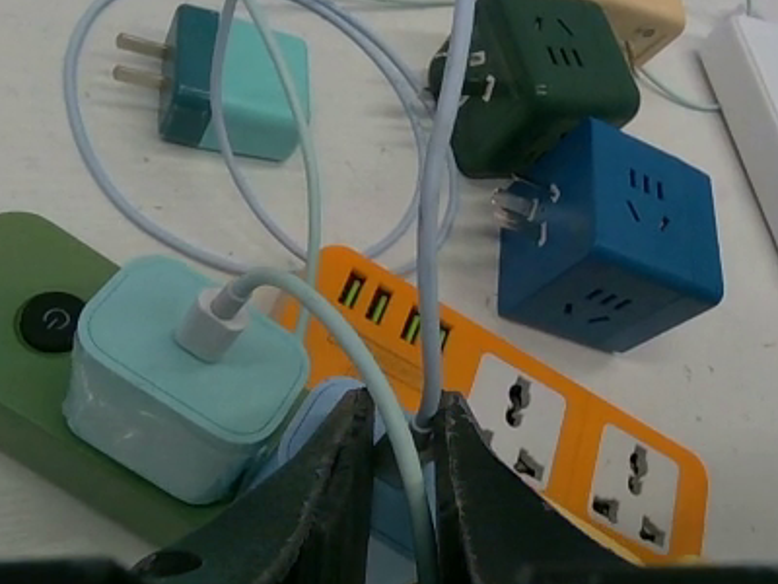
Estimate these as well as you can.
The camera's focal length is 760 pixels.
A stop to keep the teal adapter from being shoved away by the gripper should go on which side of the teal adapter, right or left, in the camera's view?
Answer: left
If a background remover erased everything farther away than the nearer of the blue cube located at (611, 224) and the teal adapter, would the blue cube located at (611, 224) be erased?
Answer: yes
In a camera coordinate system whose z axis points into the scene, would the teal adapter sit at a lower z than the blue cube located at (611, 224)?
Answer: yes
Measuring in pixels up from the bottom edge of the photo, is the blue cube located at (611, 224) at a greater height than the teal adapter?
Answer: yes
If a sheet slid horizontally across the camera's lens and covered the teal adapter before the blue cube located at (611, 224), which side did it come in from, left or right?
Answer: left
If your eyes travel up the frame, which of the teal adapter or the blue cube located at (611, 224) is the final one they meet?
Answer: the blue cube
